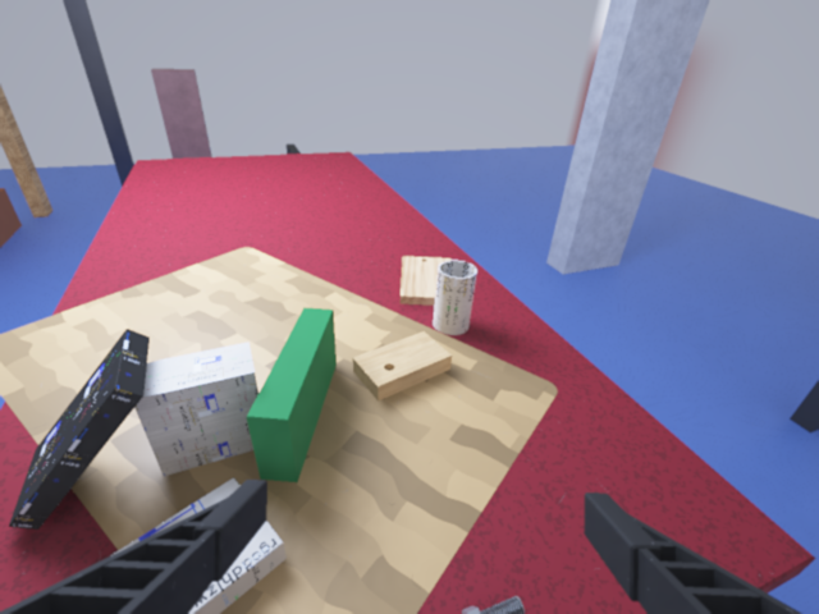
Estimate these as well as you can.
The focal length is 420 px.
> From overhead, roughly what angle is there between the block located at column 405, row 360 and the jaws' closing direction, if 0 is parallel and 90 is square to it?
37°
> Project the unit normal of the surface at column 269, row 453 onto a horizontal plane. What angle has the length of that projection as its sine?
90°
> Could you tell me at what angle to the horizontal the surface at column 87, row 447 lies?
90°
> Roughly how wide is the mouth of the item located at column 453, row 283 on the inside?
4.7 cm
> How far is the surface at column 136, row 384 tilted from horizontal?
43°
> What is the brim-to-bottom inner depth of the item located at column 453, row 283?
8.5 cm
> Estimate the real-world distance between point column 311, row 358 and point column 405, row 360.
13.0 cm
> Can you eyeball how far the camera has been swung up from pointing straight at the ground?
58°
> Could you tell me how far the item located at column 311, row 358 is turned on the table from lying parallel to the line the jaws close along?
89°
